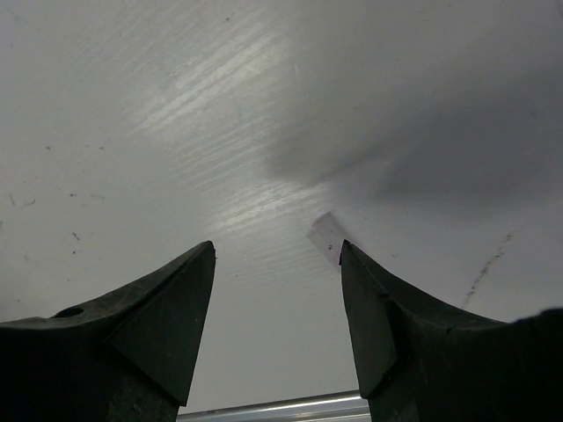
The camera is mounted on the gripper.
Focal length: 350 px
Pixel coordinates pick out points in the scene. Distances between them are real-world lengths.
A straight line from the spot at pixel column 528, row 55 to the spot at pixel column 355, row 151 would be 7.5 centimeters long.
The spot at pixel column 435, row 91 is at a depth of 14.3 centimeters.
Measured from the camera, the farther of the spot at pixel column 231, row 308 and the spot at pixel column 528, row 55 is the spot at pixel column 231, row 308.
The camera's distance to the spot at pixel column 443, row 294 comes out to 18.4 centimeters.
